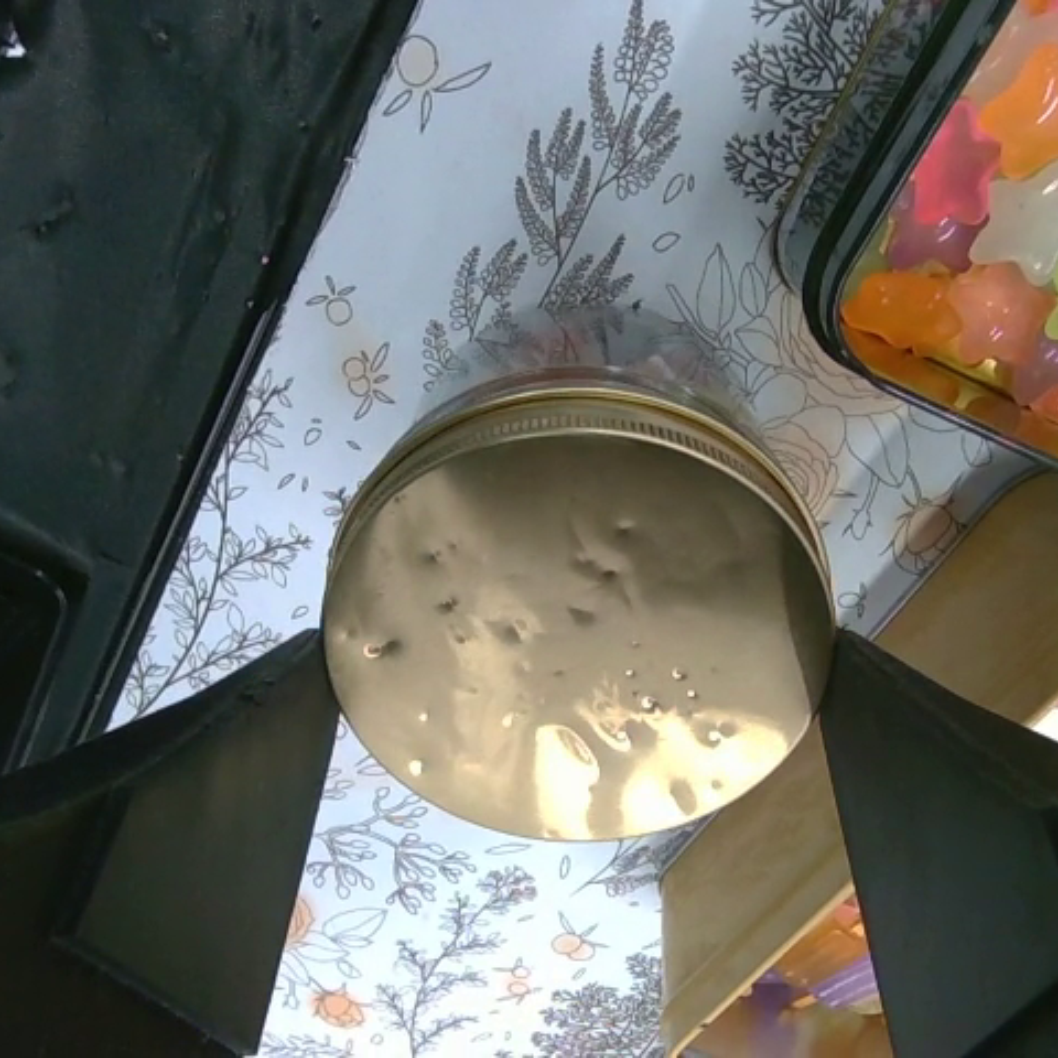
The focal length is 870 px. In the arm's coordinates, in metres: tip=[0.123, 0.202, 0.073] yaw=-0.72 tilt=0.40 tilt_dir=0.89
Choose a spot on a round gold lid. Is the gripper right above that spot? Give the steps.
Round gold lid: pixel (580, 611)
Going straight down, the gripper lands at: (581, 650)
Offset right in the image ≈ 0.000 m
Offset up in the image ≈ 0.016 m
Image right, in the arm's axes = (cos(yaw), sin(yaw)) = (cos(-0.72), sin(-0.72)) = (0.752, -0.659)
Image up, in the arm's axes = (-sin(yaw), cos(yaw)) = (0.659, 0.752)
Move = offset right · image right + offset up · image up = 0.000 · (0.752, -0.659) + 0.016 · (0.659, 0.752) = (0.011, 0.012) m
Goal = tip + move = (0.123, 0.202) + (0.011, 0.012) = (0.134, 0.214) m
Distance to move = √(0.011² + 0.012²) = 0.016 m
Lined up (within 0.02 m)? 0.016 < 0.02, so yes
